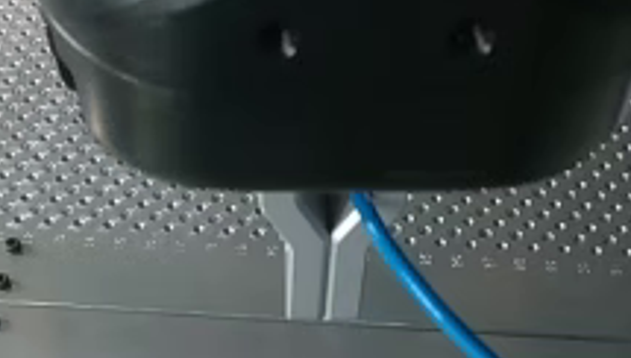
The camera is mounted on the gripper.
Operator: Work out how far the spot at (13, 54) is from the camera's viewpoint. I need it in cm.
Robot: 70.2 centimetres
Operator: Quick one: depth of the spot at (620, 253)? I need it in cm.
Robot: 59.4 centimetres
Operator: Judging from the image, how far is the spot at (620, 253) from the spot at (289, 344)? I need it in cm.
Robot: 23.0 centimetres
Operator: The spot at (435, 250) is how far from the camera? I need it in cm.
Robot: 58.5 centimetres
Operator: How far into the scene is the spot at (148, 315), counting from the camera? I need it in cm.
Robot: 53.3 centimetres
Operator: Camera distance of the spot at (256, 294)? I need it in cm.
Robot: 55.0 centimetres
Operator: Report the point-to-point distance between the spot at (13, 54) and the spot at (148, 315). I need it in cm.
Robot: 28.3 centimetres
Operator: Please determine how far apart the spot at (435, 250) and the spot at (256, 294) are. I need it in cm.
Robot: 12.2 centimetres
